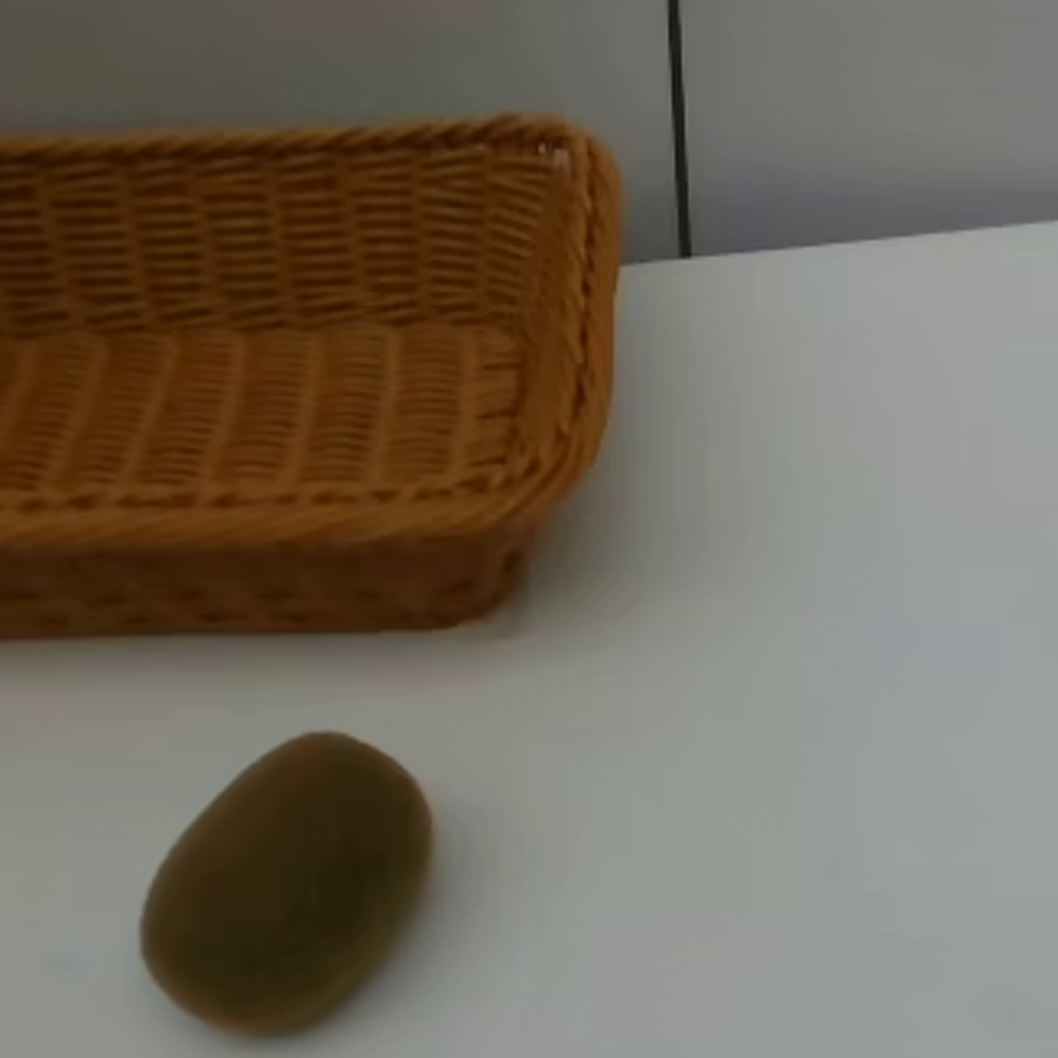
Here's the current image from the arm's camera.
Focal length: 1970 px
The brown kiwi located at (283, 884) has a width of 8.0 centimeters.
